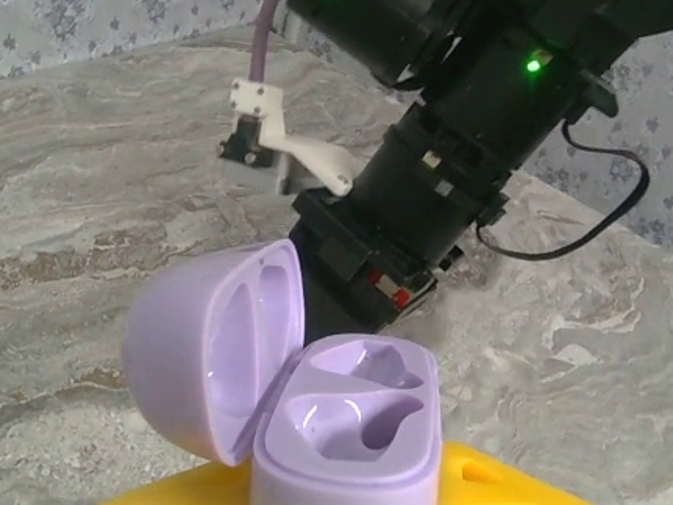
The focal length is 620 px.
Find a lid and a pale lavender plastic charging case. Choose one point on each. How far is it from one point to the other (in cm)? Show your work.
Lid: at (217, 325), depth ~ 6.6 cm
Pale lavender plastic charging case: at (338, 416), depth ~ 7.5 cm
Gap across the image ~ 1.8 cm
Depth gap = 7.5 - 6.6 = 0.9 cm
Distance = sqrt(gap across the image**2 + depth gap**2) = sqrt(1.8**2 + 0.9**2) = 2.0 cm
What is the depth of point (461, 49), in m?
0.259
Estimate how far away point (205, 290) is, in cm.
6.6
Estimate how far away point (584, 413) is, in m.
0.403
